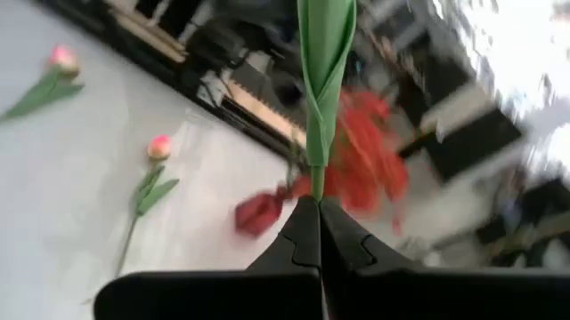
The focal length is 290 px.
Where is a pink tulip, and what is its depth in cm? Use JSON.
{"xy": [158, 147], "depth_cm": 45.7}
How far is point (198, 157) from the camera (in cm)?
54.0
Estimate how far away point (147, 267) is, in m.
0.367
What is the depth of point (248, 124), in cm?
69.0
